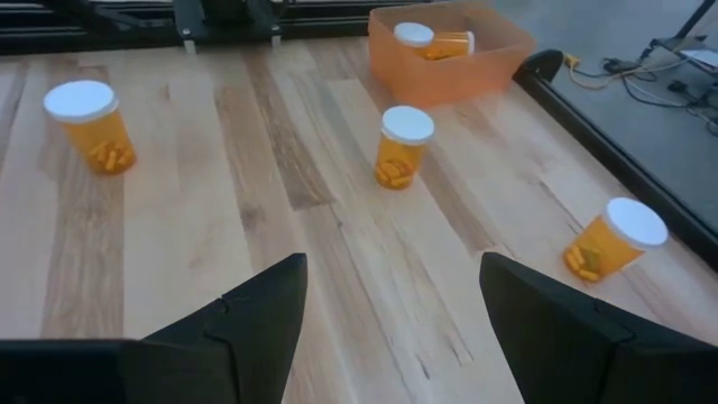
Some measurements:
Prompt: To keep the round white cap at pixel <632, 219> from colliding with the pill bottle at pixel <81, 102>, which sideways direction in the image should it not be moved, right or left?
A: right
B: left
Response: B: left

Prompt: With the camera turned upside down around its lens axis, which side of the pill bottle at pixel <81, 102> would the round white cap at pixel <632, 219> be on, left or right?
A: left
B: right
Response: A: left

Prompt: With y measured upward from the image's bottom edge, which of the round white cap at pixel <632, 219> or the pill bottle at pixel <81, 102> comes first when sorting by y ascending?
A: the pill bottle
B: the round white cap
Response: B: the round white cap

Prompt: If fog creeps into the image from the top edge, which of the round white cap at pixel <632, 219> or the pill bottle at pixel <81, 102> is swallowed first?
A: the round white cap
B: the pill bottle
Response: B: the pill bottle

